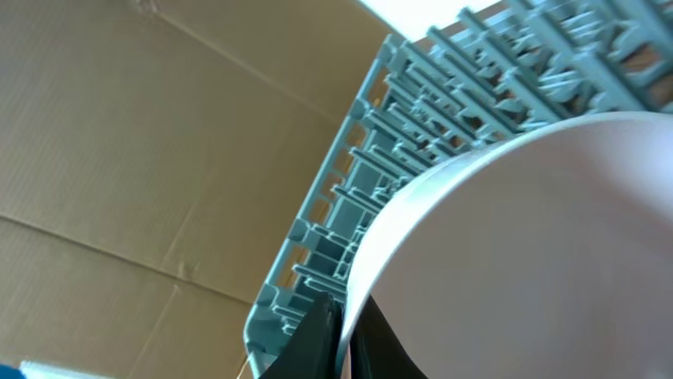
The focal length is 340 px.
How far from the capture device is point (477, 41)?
30.4cm

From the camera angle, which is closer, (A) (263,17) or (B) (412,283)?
(B) (412,283)

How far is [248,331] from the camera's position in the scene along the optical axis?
42.7cm

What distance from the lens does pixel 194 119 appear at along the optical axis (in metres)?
0.572

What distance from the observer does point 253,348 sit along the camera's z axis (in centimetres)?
40.1

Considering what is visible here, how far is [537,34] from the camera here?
260 mm

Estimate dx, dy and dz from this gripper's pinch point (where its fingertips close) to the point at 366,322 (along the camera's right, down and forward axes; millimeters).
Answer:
(7, -5, -21)

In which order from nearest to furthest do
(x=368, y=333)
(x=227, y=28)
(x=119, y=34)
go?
(x=368, y=333) < (x=119, y=34) < (x=227, y=28)

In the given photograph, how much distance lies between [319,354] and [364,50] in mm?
684

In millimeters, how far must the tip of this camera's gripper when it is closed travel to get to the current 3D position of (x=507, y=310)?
76

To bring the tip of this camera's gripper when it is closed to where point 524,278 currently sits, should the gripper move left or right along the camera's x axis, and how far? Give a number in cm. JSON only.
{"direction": "right", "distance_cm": 7.2}

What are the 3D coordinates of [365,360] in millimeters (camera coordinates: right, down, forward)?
(5, 31, 62)

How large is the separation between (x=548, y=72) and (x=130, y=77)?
56.9 cm

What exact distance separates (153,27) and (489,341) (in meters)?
0.620

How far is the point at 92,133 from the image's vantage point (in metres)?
0.521

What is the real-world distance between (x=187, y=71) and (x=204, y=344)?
1.596 ft

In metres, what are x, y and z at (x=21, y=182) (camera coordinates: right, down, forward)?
(-0.466, -0.011, 0.497)

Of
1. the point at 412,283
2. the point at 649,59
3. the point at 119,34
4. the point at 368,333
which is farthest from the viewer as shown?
the point at 119,34

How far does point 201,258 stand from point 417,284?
1.846ft

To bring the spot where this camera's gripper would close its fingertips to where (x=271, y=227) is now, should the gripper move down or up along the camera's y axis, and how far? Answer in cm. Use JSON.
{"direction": "down", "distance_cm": 3.8}

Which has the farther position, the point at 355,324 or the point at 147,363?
the point at 147,363

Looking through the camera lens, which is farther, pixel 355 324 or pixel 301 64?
pixel 301 64

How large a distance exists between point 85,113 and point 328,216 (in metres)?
0.404

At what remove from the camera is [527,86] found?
0.248m

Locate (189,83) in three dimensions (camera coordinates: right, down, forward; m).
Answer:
(-0.247, -0.176, 0.564)

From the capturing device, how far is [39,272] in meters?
0.519

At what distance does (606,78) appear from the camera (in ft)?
0.696
